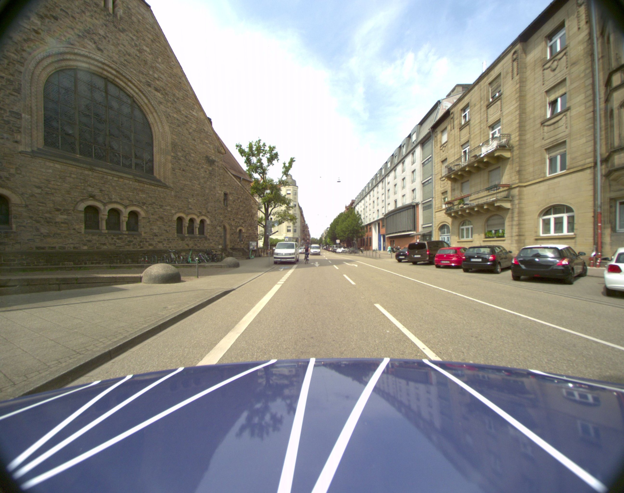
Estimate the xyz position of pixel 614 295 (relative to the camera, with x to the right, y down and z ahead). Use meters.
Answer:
(8.79, 1.36, 6.38)

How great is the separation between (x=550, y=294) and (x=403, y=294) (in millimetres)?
5105

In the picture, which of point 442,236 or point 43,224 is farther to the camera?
point 442,236

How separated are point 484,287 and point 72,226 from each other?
20718 mm

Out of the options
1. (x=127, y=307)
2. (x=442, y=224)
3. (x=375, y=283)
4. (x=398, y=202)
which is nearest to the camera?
(x=127, y=307)

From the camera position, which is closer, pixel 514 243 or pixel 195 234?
pixel 514 243

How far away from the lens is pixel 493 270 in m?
11.2

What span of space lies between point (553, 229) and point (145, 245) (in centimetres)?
2669

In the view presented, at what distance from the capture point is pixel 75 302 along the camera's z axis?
602cm

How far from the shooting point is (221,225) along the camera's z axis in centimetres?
2122

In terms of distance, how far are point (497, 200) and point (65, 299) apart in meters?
22.9

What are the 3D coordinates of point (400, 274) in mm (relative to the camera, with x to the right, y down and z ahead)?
(5209, 1511, 13033)

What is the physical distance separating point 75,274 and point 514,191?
26324 mm

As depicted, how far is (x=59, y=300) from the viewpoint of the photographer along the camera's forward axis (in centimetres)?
612

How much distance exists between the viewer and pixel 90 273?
1061 cm

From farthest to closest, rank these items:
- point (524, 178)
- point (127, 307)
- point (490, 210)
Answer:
point (490, 210) → point (524, 178) → point (127, 307)

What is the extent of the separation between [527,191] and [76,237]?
28.1 meters

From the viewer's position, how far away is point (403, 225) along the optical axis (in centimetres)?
3405

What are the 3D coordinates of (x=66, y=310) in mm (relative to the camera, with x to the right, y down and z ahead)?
(-5949, 1473, 5287)

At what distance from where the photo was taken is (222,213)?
21.3 m

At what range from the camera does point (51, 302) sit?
5954 mm

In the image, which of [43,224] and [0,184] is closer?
[0,184]

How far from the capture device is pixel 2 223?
10213 mm
